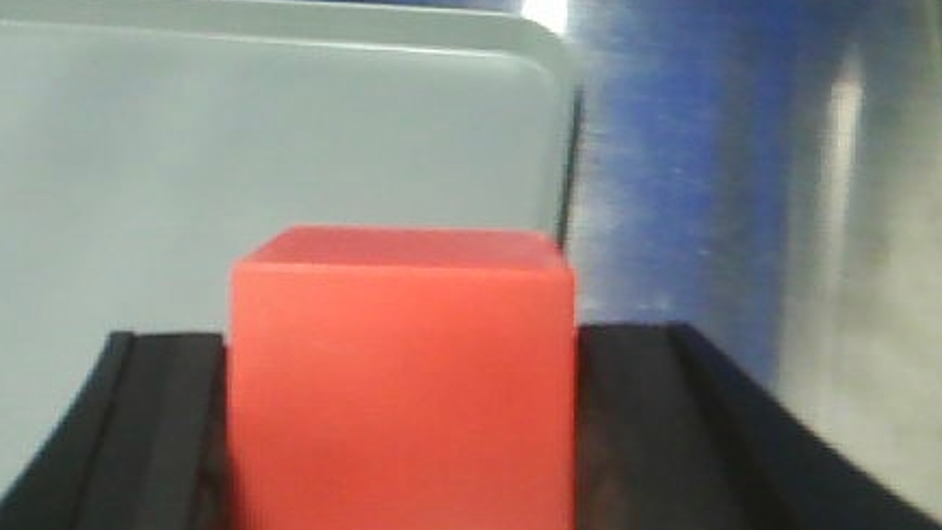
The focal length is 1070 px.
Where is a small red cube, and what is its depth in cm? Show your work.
Pixel: (403, 409)
Endpoints: (226, 415), (573, 424)
Span in pixels = sqrt((573 - 226)^2 + (424 - 415)^2) = 347 px
Actual span: about 3.3 cm
Distance = focal length * actual span / span in pixels = 1070 * 3.3 / 347 = 10.2 cm
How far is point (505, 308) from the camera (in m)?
0.102
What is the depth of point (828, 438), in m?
0.322
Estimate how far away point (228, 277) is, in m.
0.391
